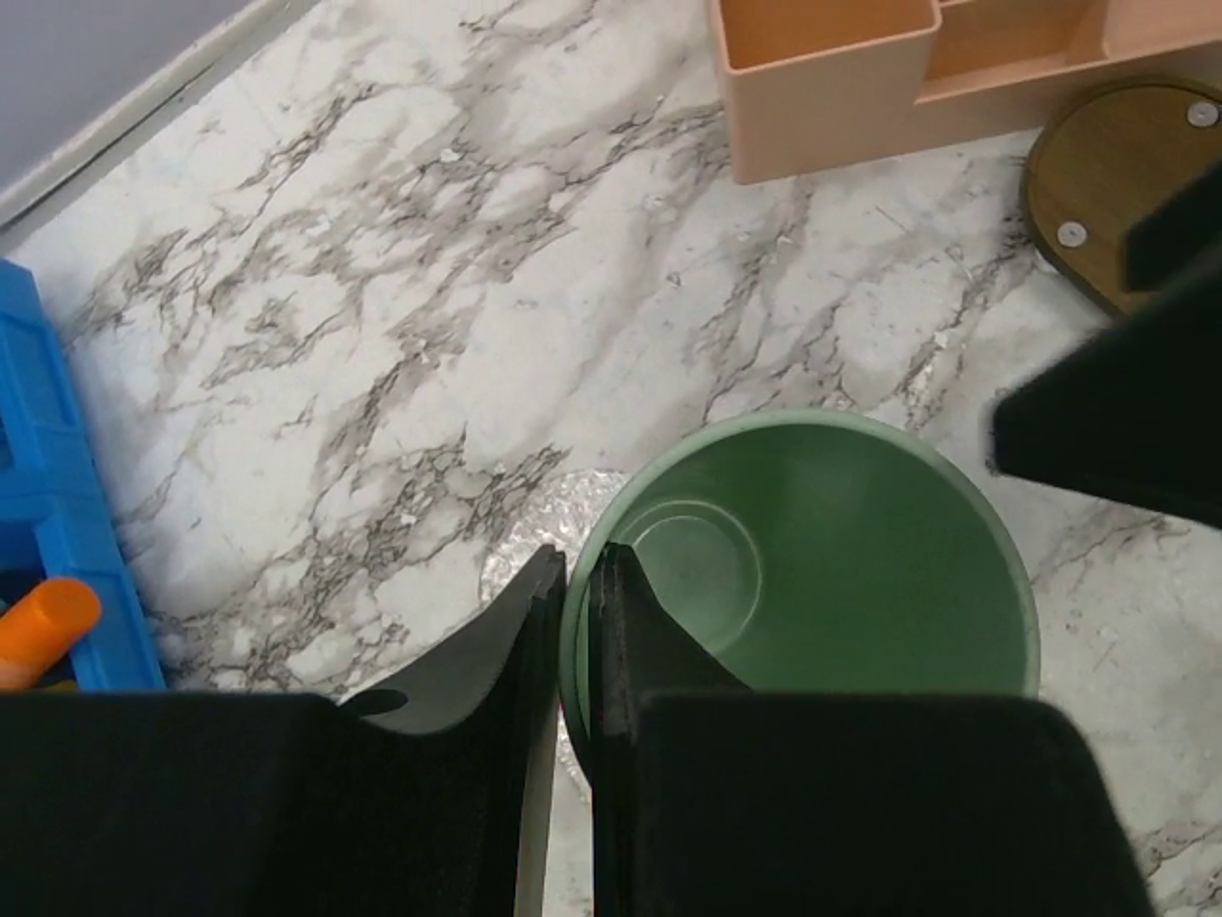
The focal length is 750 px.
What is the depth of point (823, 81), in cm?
30.9
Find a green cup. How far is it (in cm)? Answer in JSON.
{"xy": [812, 543], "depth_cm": 18.1}
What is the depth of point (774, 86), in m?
0.308
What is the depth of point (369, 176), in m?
0.427
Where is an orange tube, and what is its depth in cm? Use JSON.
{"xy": [62, 610], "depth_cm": 32.7}
